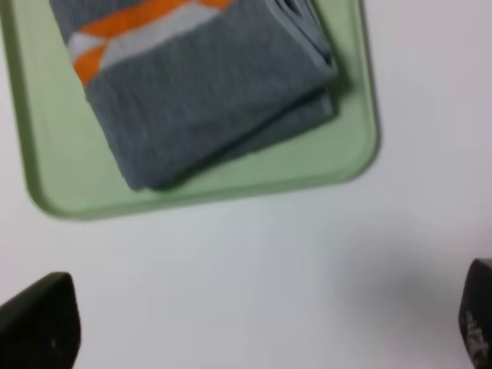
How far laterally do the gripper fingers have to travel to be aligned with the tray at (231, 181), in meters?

Left by 0.016 meters.

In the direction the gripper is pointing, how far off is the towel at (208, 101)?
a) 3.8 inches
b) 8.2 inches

b

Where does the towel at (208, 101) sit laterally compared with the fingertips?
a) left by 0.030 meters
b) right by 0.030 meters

a

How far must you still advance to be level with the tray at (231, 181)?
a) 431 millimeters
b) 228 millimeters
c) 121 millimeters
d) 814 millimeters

b

